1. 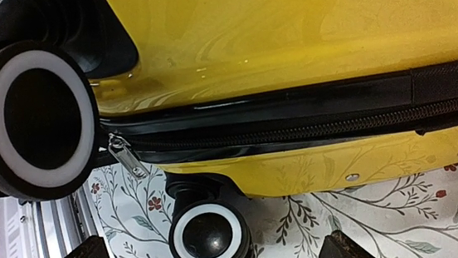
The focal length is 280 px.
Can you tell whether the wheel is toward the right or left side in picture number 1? Left.
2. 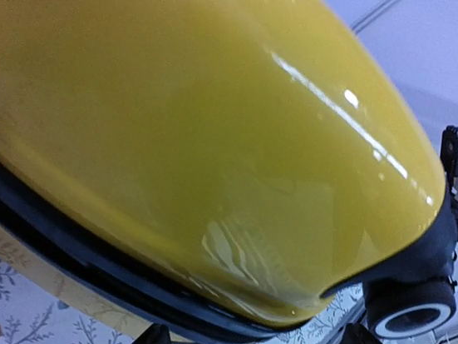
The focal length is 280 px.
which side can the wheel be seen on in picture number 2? Right.
